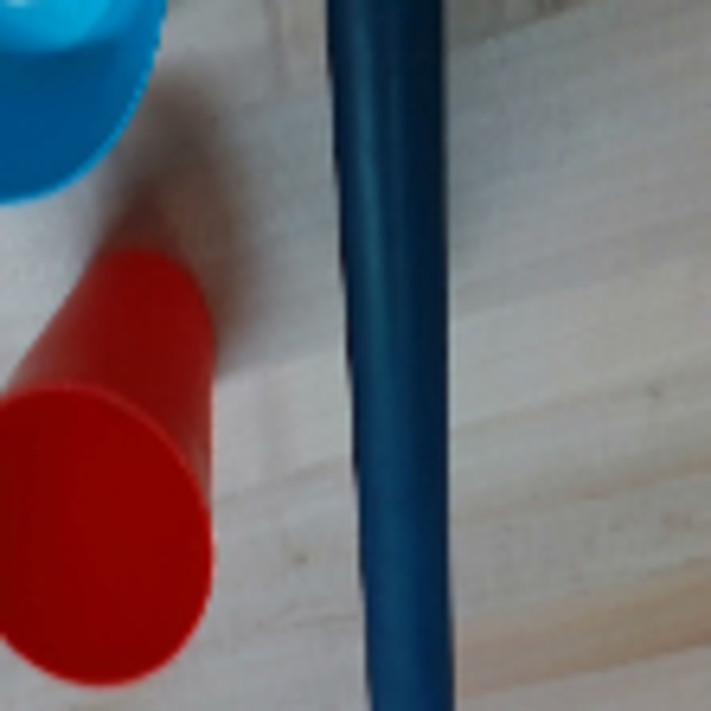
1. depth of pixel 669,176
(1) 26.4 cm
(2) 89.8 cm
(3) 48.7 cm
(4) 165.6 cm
1
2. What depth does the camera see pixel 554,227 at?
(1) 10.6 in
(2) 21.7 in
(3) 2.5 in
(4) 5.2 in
1
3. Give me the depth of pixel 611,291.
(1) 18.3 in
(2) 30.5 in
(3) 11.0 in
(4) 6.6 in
3
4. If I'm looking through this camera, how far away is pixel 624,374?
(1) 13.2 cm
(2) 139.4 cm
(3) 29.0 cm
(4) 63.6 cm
3
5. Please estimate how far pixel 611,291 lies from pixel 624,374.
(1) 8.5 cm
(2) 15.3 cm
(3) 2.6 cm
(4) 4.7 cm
3
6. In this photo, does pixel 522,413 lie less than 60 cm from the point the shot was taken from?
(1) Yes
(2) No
1
